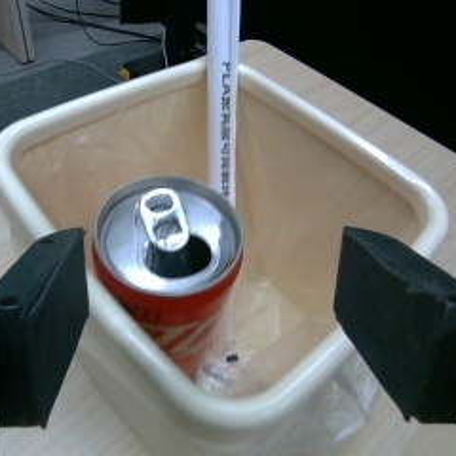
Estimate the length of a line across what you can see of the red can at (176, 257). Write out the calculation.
Real size ≈ 5.7 cm
Edges: (114, 195), (223, 304)
Size in pixels = √((223 − 114)² + (304 − 195)²) = 154 px
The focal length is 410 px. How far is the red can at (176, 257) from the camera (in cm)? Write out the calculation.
Depth = focal length × real size / size in pixels = 410 × 5.7 / 154 = 15.2 cm
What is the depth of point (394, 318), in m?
0.079
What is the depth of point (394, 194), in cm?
19.8
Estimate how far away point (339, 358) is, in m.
0.133
